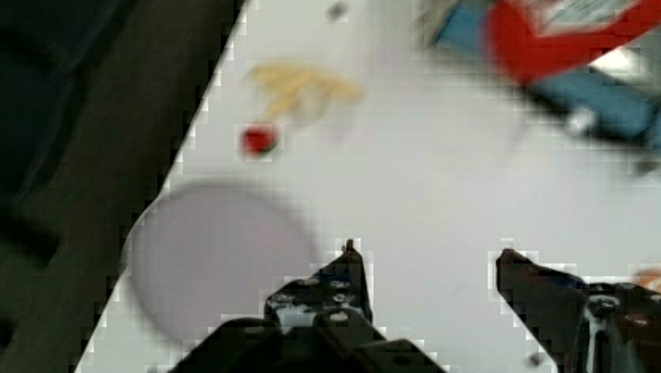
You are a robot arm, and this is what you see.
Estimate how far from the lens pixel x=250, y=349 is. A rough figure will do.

Pixel x=250, y=349 sits about 4 inches away.

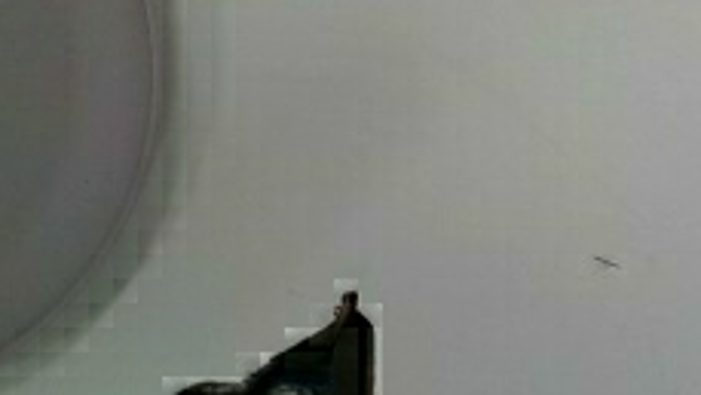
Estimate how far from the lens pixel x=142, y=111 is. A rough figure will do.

Pixel x=142, y=111 sits about 11 inches away.

